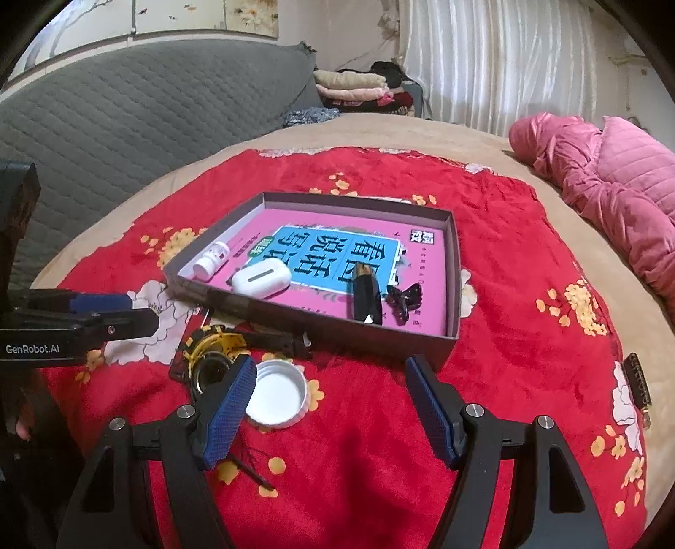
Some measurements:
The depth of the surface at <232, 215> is 35.3 cm.
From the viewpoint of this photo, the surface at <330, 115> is 130.2 cm away.
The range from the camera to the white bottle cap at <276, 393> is 18.1 cm.
